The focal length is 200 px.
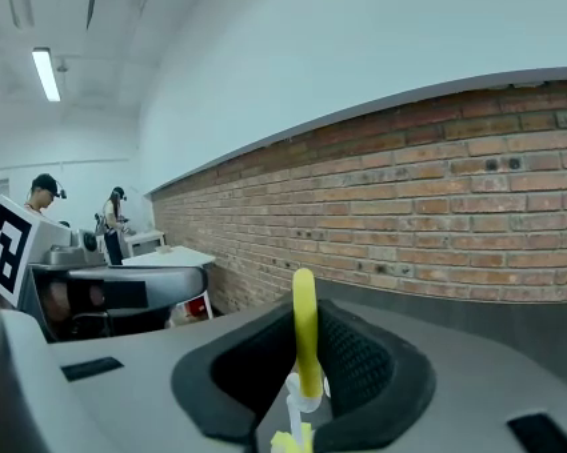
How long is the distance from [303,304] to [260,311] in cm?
71.2

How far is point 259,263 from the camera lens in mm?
1283

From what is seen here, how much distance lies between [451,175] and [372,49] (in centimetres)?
46.7

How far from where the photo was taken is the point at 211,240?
5.754 ft

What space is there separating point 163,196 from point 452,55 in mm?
3313

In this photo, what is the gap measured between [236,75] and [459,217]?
121.3cm

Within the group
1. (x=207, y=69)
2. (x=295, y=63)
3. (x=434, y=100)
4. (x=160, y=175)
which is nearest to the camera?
(x=434, y=100)

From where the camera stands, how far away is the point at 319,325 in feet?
0.327

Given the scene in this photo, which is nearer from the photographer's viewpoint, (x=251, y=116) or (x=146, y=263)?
(x=251, y=116)

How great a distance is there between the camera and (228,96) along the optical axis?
3.238 ft

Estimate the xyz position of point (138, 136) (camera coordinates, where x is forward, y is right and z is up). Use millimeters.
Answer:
(3271, -2843, 1630)

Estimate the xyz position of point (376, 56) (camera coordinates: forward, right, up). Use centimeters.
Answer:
(43.5, 26.7, 50.6)

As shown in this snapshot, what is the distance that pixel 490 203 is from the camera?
0.417 m

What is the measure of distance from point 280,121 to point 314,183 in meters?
0.301

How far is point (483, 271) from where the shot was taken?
1.514ft

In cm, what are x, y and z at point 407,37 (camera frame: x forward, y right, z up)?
(35.5, 33.6, 53.0)

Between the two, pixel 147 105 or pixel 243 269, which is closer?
pixel 243 269

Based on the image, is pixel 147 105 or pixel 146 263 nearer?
pixel 146 263

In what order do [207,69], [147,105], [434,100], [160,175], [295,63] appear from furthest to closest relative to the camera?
[147,105] > [160,175] > [207,69] > [295,63] > [434,100]

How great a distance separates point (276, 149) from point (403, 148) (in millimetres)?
625

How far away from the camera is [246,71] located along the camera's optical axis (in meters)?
0.849

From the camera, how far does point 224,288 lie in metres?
1.759

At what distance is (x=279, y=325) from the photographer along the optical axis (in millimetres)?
97
